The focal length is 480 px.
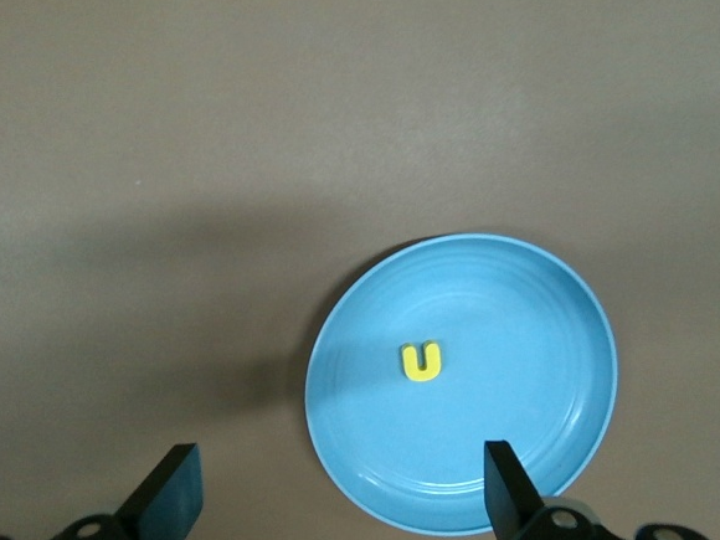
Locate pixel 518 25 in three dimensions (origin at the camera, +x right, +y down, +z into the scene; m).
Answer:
(0.095, -0.147, 0.284)

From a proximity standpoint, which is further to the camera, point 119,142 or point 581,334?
point 581,334

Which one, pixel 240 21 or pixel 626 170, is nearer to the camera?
pixel 240 21

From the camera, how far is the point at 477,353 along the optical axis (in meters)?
0.309

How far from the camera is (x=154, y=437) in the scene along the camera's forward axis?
0.307m

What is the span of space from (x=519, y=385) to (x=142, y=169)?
0.887ft

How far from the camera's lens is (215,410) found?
30.7 centimetres

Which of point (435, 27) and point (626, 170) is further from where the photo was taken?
point (626, 170)

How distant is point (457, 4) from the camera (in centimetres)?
28.0

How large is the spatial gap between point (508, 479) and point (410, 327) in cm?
18.3

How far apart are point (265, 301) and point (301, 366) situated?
0.048 meters

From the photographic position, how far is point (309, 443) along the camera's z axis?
1.037 feet

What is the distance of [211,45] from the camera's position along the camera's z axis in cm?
27.4

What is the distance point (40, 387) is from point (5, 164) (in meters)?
0.134

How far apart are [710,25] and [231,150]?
30.6 cm

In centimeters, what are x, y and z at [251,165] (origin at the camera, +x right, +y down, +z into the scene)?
(-6.4, -6.1, 28.6)

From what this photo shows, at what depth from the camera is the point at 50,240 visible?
11.17 inches

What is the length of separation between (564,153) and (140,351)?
0.955 ft

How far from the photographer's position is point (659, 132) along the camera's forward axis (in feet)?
0.987

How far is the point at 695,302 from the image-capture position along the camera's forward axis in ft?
1.053

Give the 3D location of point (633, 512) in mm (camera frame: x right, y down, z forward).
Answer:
(202, 179, 344)
